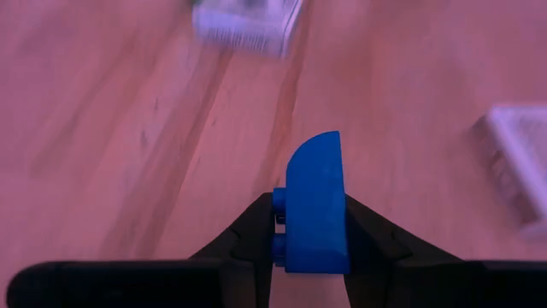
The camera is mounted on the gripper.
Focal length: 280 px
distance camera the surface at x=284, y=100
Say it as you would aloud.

seventeen centimetres

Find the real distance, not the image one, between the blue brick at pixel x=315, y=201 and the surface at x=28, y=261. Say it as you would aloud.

thirteen centimetres

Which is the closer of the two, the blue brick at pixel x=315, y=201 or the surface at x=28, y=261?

the blue brick at pixel x=315, y=201

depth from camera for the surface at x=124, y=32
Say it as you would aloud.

nineteen centimetres

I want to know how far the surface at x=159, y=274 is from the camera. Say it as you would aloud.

three centimetres

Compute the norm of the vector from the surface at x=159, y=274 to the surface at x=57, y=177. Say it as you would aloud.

fourteen centimetres

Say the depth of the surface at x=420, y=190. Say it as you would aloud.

fourteen centimetres

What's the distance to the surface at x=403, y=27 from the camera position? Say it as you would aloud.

twenty-one centimetres

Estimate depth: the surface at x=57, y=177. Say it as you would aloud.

fourteen centimetres

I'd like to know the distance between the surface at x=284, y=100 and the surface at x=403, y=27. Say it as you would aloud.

twelve centimetres

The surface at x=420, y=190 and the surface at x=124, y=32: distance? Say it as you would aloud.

twenty-two centimetres

